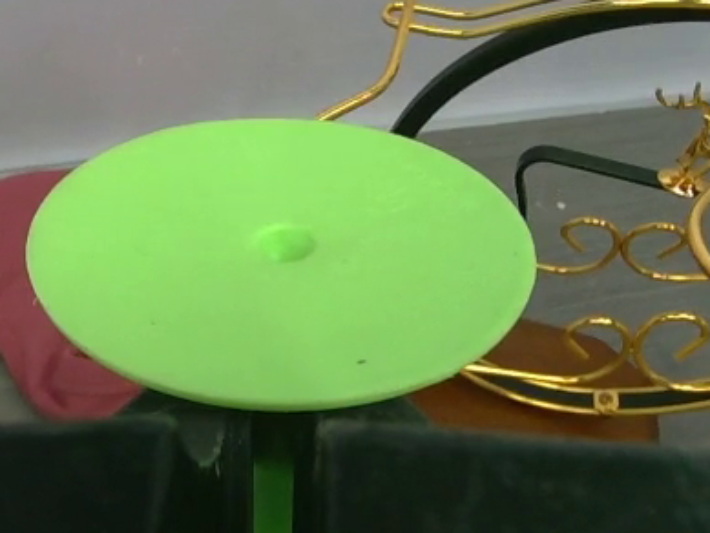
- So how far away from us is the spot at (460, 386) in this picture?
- 46.1 centimetres
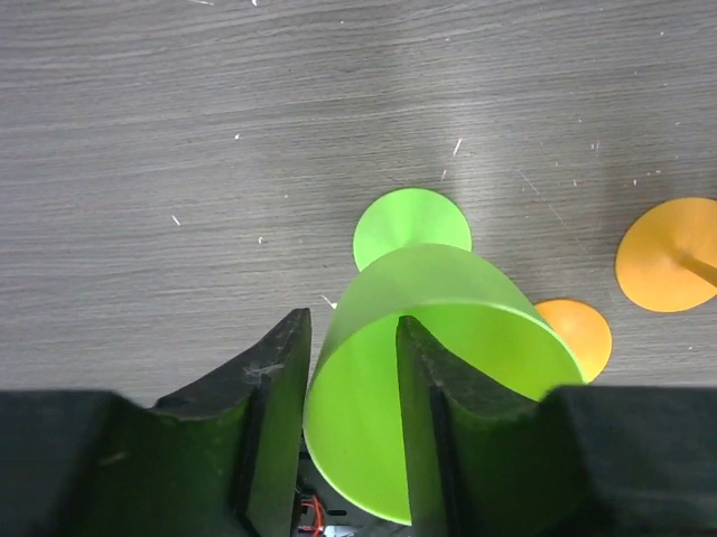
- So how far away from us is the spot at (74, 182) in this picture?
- 28.1 centimetres
